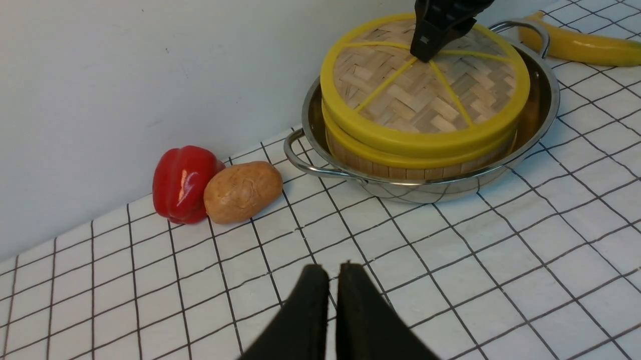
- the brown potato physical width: 6.1 centimeters
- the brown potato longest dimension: 8.9 centimeters
